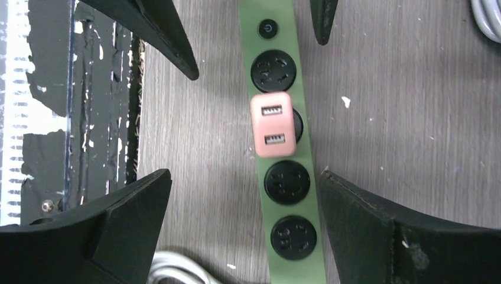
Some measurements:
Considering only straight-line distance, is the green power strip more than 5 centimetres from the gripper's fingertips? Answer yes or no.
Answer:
Yes
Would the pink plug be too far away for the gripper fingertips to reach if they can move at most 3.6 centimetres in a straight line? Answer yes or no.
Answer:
Yes
